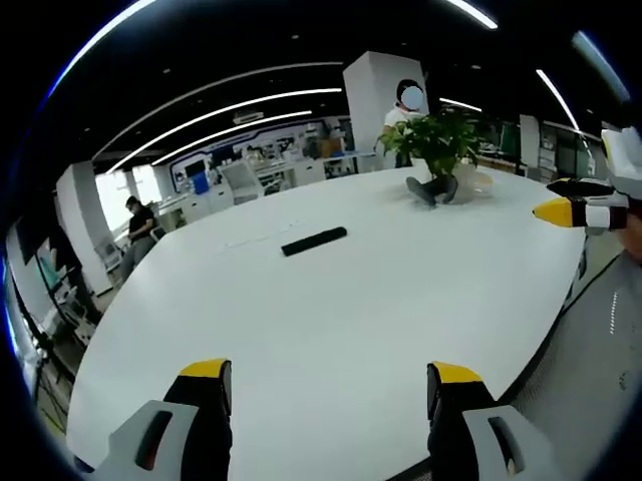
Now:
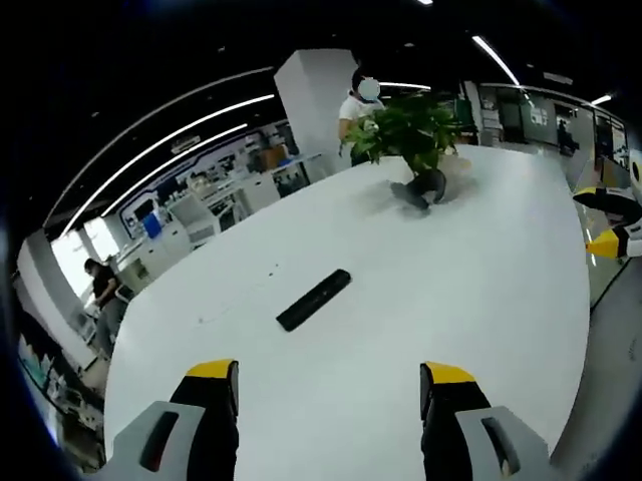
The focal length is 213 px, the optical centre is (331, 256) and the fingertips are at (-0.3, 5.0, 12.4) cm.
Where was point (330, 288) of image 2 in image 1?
[329, 235]
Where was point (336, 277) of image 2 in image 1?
[336, 230]
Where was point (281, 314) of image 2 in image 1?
[286, 245]
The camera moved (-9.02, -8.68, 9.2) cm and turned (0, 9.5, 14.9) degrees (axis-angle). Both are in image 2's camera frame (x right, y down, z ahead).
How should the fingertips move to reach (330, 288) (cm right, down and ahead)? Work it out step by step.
Match in image 1: (329, 235)
Lens distortion: small
Corrected for the turn = (329, 235) rotated by (0, -9.5, -14.9) degrees = (288, 241)
Disparity in y = 241 - 288 = -47 px
Pixels from centre = 241 - 256 = -15 px
Depth = (focal length * move down - pixels from centre * move ahead) / disparity = (213 * (-8.68) - (-15) * 9.2) / (-47) = (-1848.84 - (-138)) / (-47) = -1710.84 / (-47) = 36.4 cm
Right of the camera = (x - centre x) * depth / focal length = (330 - 331) * 36.4 / 213 = -0.2 cm
Down from the camera = (y - centre y) * depth / focal length = (288 - 256) * 36.4 / 213 = 5.5 cm
Offset = (right, down, depth) - fingertips = (-0.2, 5.5, 36.4) - (-0.3, 5.0, 12.4) = (0.1, 0.5, 24.0) cm
Is that point where the fingertips would close? no
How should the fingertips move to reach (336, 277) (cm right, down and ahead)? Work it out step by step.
Match in image 1: (336, 230)
Lens distortion: small
Corrected for the turn = (336, 230) rotated by (0, -9.5, -14.9) degrees = (294, 234)
Disparity in y = 234 - 277 = -43 px
Pixels from centre = 234 - 256 = -22 px
Depth = (focal length * move down - pixels from centre * move ahead) / disparity = (213 * (-8.68) - (-22) * 9.2) / (-43) = (-1848.84 - (-202.4)) / (-43) = -1646.44 / (-43) = 38.3 cm
Right of the camera = (x - centre x) * depth / focal length = (336 - 331) * 38.3 / 213 = 0.9 cm
Down from the camera = (y - centre y) * depth / focal length = (277 - 256) * 38.3 / 213 = 3.8 cm
Offset = (right, down, depth) - fingertips = (0.9, 3.8, 38.3) - (-0.3, 5.0, 12.4) = (1.2, -1.2, 25.9) cm
Is that point where the fingertips would close? no
